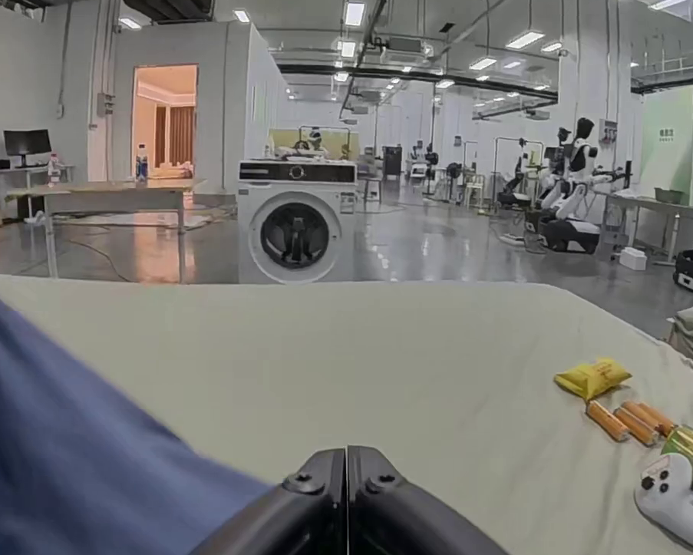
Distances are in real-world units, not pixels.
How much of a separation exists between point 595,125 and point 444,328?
7.006 meters

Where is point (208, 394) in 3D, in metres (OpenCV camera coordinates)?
(-0.182, 0.155, 0.543)

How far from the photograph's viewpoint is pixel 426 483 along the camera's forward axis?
0.407 m

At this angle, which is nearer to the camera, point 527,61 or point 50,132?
point 50,132

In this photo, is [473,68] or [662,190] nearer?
[662,190]

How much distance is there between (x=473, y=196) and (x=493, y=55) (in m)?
3.008

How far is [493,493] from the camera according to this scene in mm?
391

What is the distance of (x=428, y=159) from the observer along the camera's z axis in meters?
7.669

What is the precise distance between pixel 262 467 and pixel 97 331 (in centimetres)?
46.5

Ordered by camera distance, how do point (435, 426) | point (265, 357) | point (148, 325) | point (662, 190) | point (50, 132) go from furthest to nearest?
point (50, 132), point (662, 190), point (148, 325), point (265, 357), point (435, 426)

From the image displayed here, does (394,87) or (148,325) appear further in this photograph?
(394,87)

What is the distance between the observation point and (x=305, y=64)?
7.926 meters

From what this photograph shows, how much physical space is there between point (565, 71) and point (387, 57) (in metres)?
3.404

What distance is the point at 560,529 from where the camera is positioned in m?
0.333

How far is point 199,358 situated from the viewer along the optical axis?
0.642 m

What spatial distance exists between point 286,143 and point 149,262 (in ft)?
15.609

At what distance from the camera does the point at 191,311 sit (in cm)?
83.2

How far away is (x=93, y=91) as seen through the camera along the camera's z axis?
5669mm

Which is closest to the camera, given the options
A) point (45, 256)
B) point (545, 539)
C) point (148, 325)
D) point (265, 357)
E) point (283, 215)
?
point (545, 539)

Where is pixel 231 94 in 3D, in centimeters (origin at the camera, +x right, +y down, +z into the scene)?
(-186.6, -293.6, 646.1)

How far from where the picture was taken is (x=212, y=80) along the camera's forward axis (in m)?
6.372

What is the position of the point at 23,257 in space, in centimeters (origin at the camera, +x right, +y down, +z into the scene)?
(-300.5, -16.0, 334.3)

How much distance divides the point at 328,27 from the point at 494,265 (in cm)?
644.0
